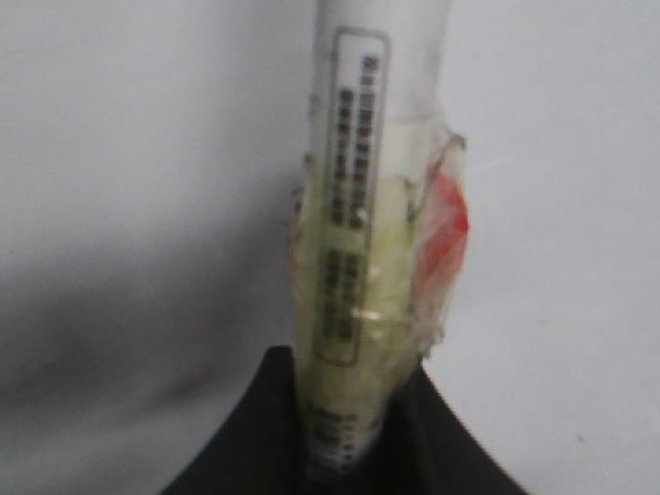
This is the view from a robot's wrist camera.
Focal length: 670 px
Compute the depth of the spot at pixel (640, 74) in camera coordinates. Approximately 13 cm.
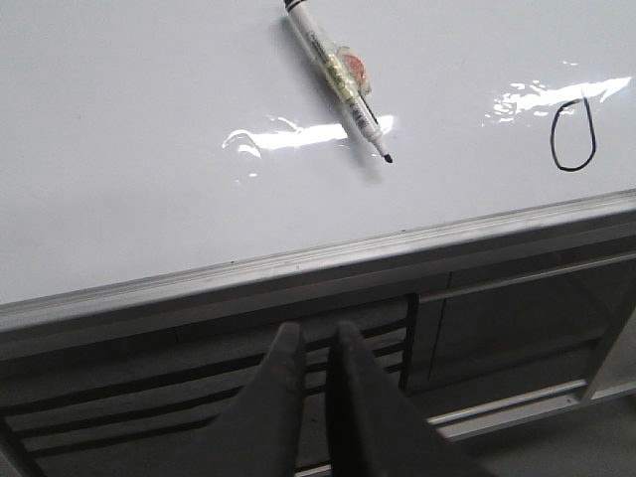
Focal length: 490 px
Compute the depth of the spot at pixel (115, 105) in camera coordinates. Approximately 34 cm.
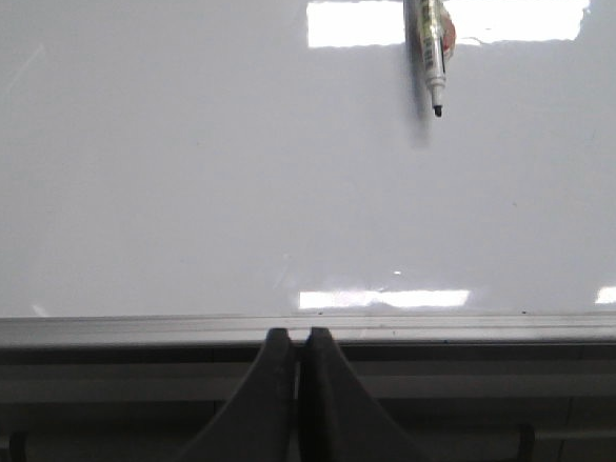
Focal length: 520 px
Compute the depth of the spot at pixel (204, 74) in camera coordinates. Approximately 37 cm.
